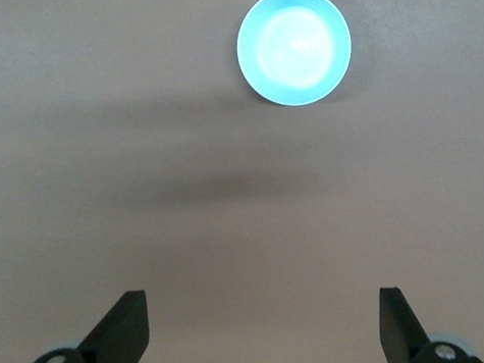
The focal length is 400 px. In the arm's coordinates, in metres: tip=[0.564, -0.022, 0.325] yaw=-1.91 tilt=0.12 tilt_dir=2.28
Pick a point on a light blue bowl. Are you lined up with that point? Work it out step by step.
Light blue bowl: pixel (292, 38)
Spot straight below the gripper: (293, 144)
Gap right in the picture ≈ 0.001 m
Gap up in the picture ≈ 0.124 m
Picture right, in the arm's axes = (cos(yaw), sin(yaw)) = (cos(-1.91), sin(-1.91)) = (-0.333, -0.943)
Picture up, in the arm's axes = (-sin(yaw), cos(yaw)) = (0.943, -0.333)
Move = gap right × picture right + gap up × picture up = 0.001 × (-0.333, -0.943) + 0.124 × (0.943, -0.333) = (0.117, -0.042) m
Goal = tip + move = (0.564, -0.022) + (0.117, -0.042) = (0.681, -0.064) m
Length of the move = √(0.117² + (-0.042)²) = 0.124 m
Lined up (within 0.02 m)? 0.124 ≥ 0.02, so no
